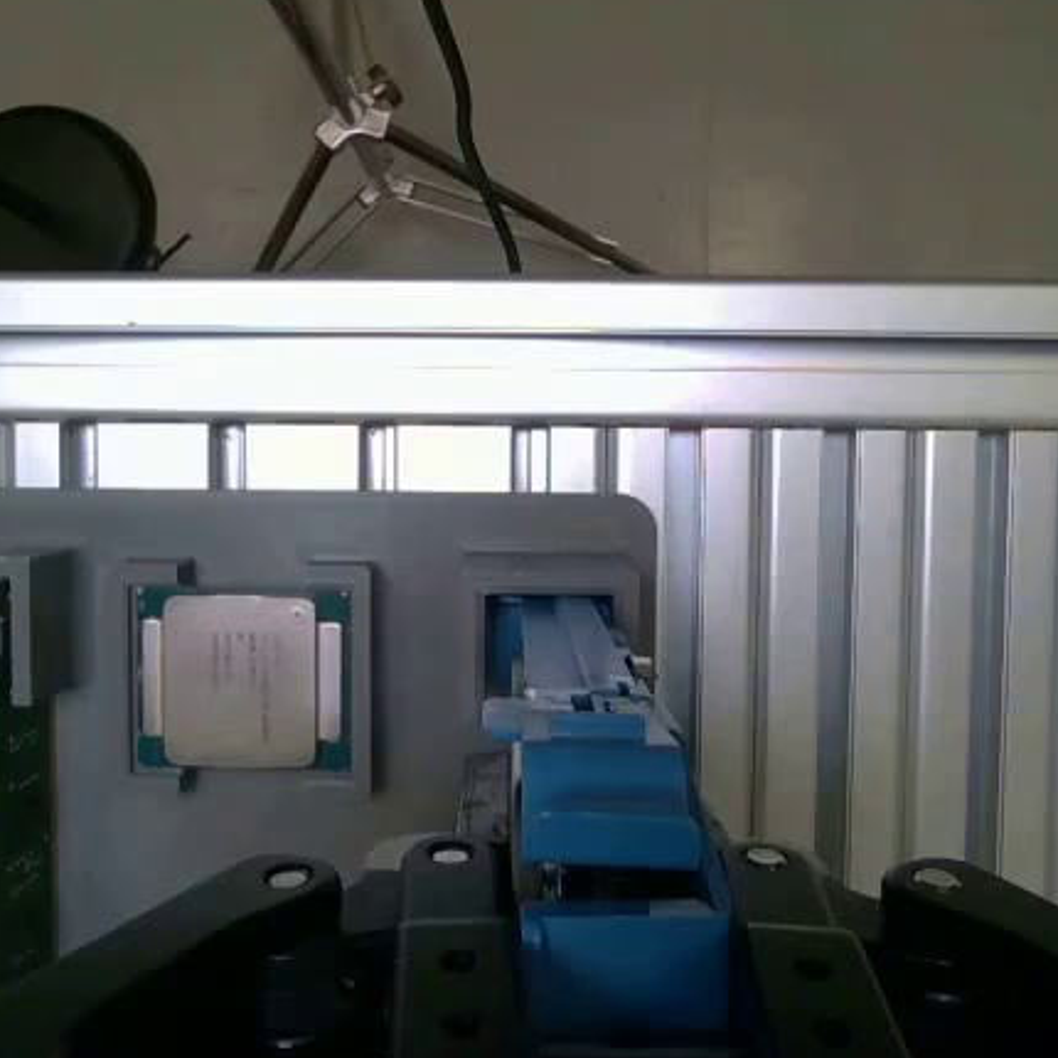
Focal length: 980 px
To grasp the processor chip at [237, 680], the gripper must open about 1.5 inches.
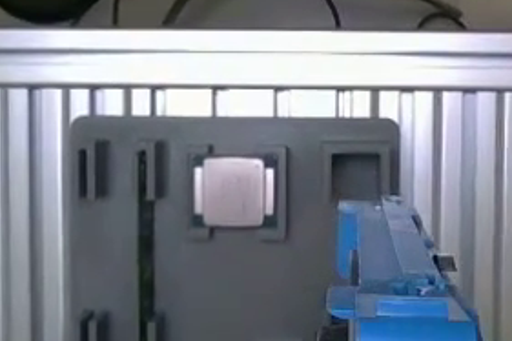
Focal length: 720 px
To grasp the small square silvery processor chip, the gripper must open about 1.9 inches.
